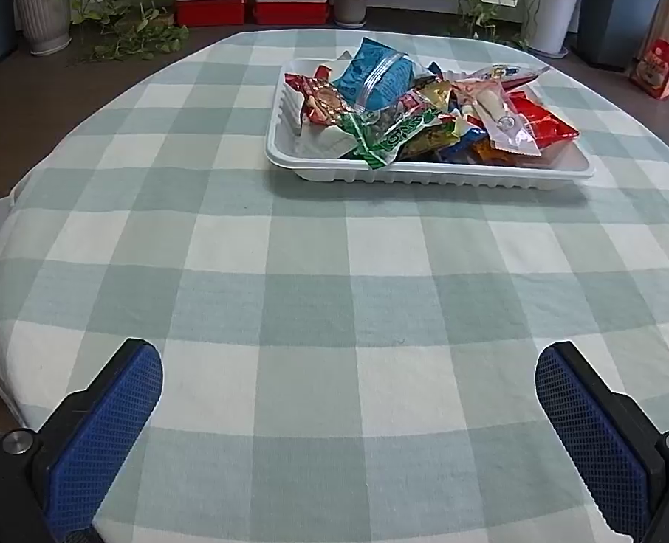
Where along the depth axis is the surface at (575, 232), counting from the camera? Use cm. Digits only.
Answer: 37.3
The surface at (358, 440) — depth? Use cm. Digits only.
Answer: 24.8
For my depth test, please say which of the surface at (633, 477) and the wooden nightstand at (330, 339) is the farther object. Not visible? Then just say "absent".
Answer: absent
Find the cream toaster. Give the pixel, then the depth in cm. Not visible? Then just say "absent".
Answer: absent
